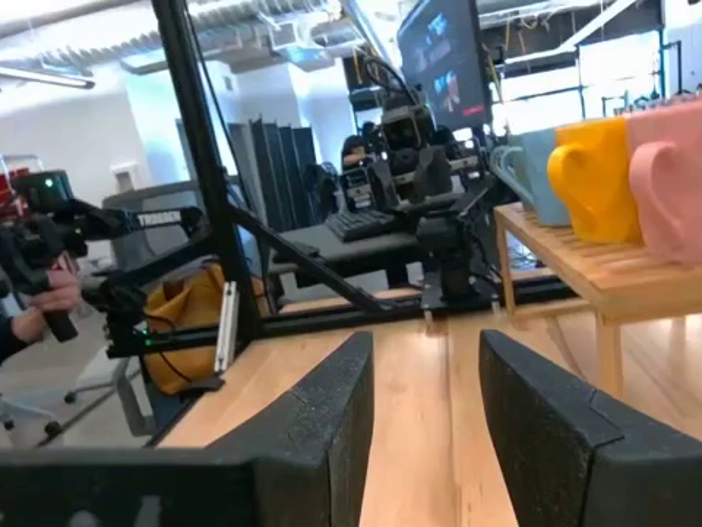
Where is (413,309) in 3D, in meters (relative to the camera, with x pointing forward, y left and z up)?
(0.782, -0.104, -0.076)

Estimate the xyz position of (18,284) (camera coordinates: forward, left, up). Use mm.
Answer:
(680, 450, -29)

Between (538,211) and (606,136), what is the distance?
0.131 m

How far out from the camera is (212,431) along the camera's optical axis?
561mm

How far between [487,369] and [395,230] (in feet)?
3.539

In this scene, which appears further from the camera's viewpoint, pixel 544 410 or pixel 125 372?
pixel 125 372

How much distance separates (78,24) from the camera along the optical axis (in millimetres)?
4562

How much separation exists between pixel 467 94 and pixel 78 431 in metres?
2.343

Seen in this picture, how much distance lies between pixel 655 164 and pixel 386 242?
85.2 centimetres

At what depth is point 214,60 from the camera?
5034mm

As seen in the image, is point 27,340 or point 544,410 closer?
point 544,410

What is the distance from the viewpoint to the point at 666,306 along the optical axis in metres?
0.277

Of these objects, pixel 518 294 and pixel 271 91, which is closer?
pixel 518 294

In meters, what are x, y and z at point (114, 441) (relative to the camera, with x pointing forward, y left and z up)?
(2.206, 1.053, -0.797)

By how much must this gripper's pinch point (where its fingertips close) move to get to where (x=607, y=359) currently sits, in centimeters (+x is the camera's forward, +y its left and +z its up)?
(18.9, -14.8, -4.3)

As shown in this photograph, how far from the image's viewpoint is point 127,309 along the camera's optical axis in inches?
34.59

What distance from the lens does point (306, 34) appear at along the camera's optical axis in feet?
16.440

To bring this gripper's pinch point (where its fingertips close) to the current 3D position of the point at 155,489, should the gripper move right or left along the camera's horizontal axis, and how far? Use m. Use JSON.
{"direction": "left", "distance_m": 0.034}

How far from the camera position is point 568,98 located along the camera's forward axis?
4575 millimetres

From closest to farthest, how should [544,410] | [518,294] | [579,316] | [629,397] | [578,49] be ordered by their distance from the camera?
[544,410], [629,397], [579,316], [518,294], [578,49]

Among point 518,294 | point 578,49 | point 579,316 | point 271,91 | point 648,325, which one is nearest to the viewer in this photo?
point 648,325

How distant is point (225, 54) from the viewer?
503.5 cm

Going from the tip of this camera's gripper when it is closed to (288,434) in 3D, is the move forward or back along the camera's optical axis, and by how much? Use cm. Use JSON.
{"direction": "back", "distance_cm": 4.5}

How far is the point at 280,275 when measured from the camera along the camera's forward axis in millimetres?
1051

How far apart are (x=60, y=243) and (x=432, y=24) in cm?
104.0

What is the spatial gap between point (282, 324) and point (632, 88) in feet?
16.352

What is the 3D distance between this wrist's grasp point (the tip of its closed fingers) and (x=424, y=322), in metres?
0.657
